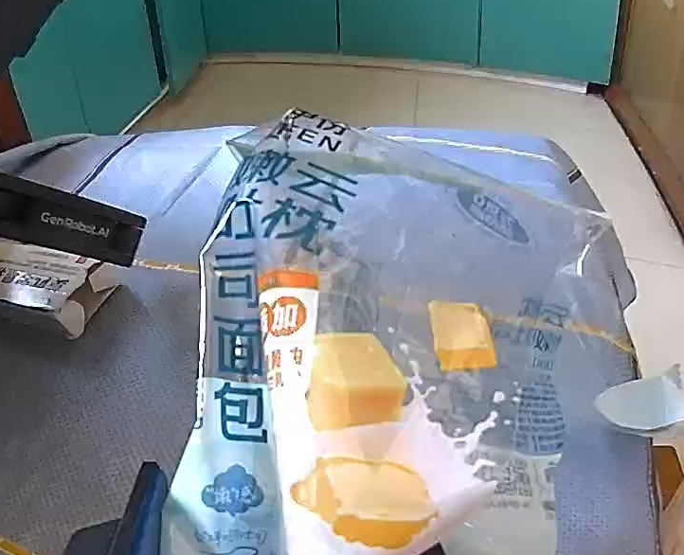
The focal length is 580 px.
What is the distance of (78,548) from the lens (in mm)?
79

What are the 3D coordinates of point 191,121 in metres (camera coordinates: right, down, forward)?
(-0.375, -0.406, 1.431)

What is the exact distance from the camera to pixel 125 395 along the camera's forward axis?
217 mm

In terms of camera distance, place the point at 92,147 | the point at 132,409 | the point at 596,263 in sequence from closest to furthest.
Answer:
the point at 132,409 < the point at 596,263 < the point at 92,147

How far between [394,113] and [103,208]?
134.7cm

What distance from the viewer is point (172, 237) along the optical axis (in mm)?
301

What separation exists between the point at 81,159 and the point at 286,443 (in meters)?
0.36

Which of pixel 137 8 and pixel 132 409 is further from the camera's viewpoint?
pixel 137 8

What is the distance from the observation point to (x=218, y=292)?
0.376 feet

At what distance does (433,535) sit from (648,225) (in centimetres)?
122.4

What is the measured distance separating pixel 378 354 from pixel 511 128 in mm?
1452

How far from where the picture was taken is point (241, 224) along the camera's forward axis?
0.12 metres

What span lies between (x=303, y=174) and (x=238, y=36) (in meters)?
1.78

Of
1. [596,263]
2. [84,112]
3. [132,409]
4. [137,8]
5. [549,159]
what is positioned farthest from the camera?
[137,8]

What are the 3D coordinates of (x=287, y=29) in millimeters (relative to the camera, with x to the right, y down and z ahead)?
(-147, -766, 1683)

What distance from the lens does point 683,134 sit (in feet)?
3.71

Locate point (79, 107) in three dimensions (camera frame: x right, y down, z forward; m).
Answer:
(-0.545, -0.374, 1.116)

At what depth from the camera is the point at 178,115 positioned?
1473 mm

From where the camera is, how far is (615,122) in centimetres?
151.1

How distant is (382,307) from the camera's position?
0.11 metres

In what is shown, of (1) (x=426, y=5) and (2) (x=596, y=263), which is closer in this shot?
(2) (x=596, y=263)

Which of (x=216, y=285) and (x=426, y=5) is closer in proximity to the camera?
(x=216, y=285)

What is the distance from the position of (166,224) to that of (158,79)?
130.8cm
